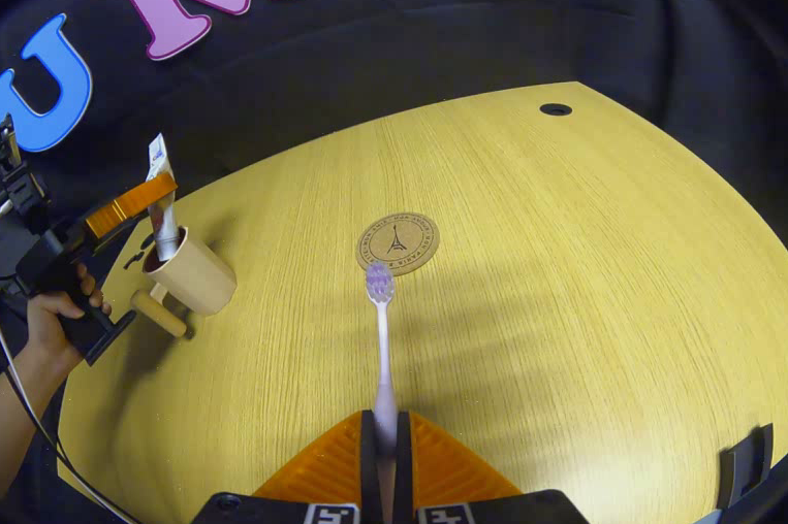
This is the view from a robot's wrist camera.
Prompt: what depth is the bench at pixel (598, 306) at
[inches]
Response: 8.8

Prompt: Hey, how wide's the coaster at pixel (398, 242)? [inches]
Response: 3.6

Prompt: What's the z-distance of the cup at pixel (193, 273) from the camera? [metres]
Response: 0.337

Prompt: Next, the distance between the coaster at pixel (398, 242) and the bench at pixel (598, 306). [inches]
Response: 8.4

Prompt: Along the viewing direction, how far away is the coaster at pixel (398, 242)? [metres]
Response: 0.350

